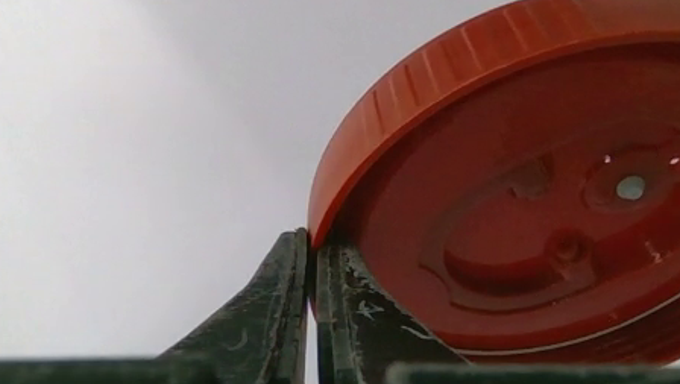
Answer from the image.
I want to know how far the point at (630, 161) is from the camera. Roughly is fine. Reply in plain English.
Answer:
Around 141 millimetres.
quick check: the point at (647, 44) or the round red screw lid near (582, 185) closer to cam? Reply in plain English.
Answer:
I'd say the point at (647, 44).
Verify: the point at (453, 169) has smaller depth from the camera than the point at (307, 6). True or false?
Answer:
true
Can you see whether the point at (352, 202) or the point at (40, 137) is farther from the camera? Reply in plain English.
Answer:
My answer is the point at (40, 137).
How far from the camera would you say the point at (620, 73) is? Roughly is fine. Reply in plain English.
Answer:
Looks like 122 millimetres.
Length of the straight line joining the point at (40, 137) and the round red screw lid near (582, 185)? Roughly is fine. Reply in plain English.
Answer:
Around 592 millimetres.
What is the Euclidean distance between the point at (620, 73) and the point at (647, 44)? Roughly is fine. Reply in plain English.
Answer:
Roughly 7 millimetres.
